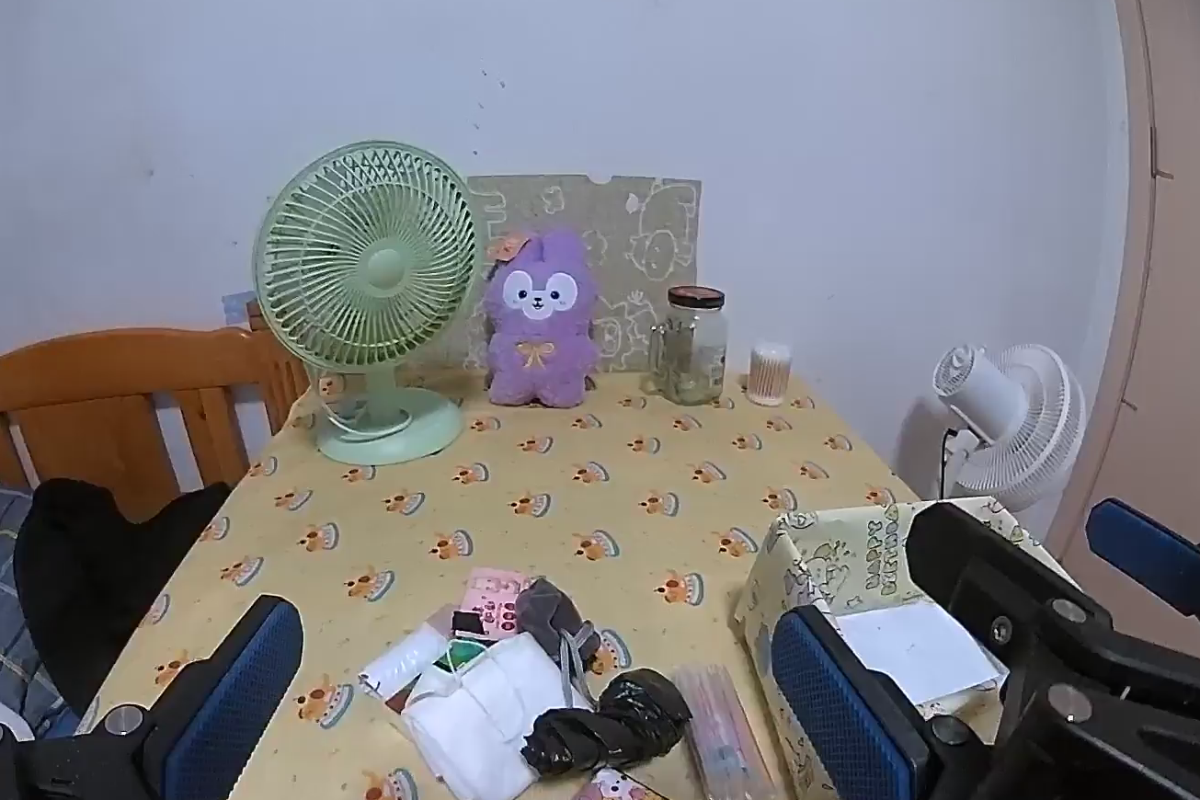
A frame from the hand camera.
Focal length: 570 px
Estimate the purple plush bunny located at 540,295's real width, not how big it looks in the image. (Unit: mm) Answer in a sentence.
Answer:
The purple plush bunny located at 540,295 measures 126 mm across.
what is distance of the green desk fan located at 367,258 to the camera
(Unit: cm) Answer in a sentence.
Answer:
Seen from the camera, the green desk fan located at 367,258 lies at a depth of 45.1 cm.
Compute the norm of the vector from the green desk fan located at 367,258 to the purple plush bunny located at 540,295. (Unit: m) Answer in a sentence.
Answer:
A straight line from the green desk fan located at 367,258 to the purple plush bunny located at 540,295 would be 0.273 m long.
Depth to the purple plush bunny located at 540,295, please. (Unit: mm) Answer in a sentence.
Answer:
From the lens, the purple plush bunny located at 540,295 is about 679 mm away.
